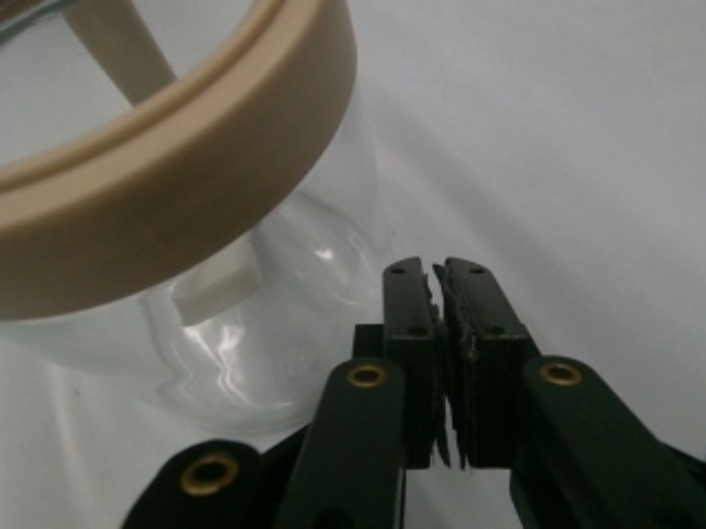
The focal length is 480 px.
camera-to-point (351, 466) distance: 5.0cm.
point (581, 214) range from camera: 14.3cm.
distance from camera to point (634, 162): 14.9cm.
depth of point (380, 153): 16.9cm.
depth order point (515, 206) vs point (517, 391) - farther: Point (515, 206).
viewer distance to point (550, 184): 15.0cm.
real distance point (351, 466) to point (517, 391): 3.1cm.
